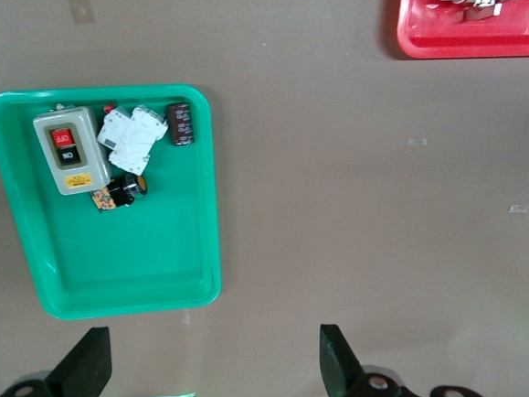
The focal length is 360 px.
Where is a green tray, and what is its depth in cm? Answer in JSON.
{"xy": [142, 257], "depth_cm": 53.9}
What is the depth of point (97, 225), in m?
0.508
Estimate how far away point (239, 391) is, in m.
0.680
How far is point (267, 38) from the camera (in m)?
0.440
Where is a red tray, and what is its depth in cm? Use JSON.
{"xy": [432, 28], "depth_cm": 45.9}
